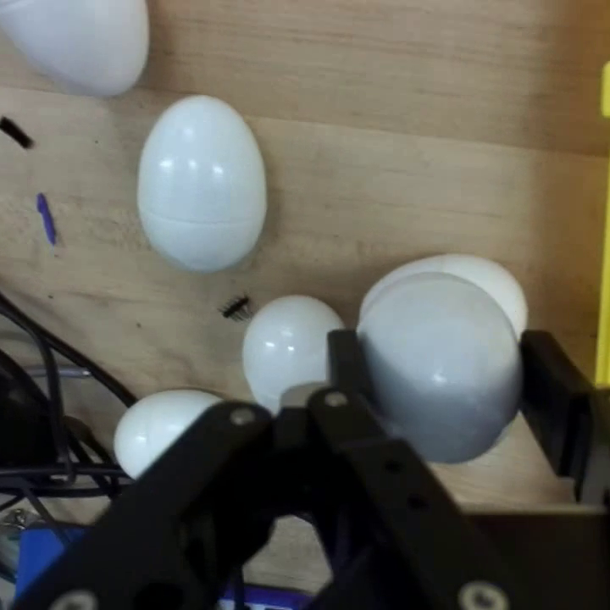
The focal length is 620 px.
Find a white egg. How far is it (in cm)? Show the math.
Location: (202, 168)
Edge pixels: (202, 96), (202, 271)
Size in pixels = 271 - 96 = 175 px
True size: about 6.0 cm
Distance from the camera = focal length * true size / size in pixels = 620 * 6.0 / 175 = 21.3 cm
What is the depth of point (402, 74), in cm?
21.3
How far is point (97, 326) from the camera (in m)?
0.299
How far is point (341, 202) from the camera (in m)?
0.243
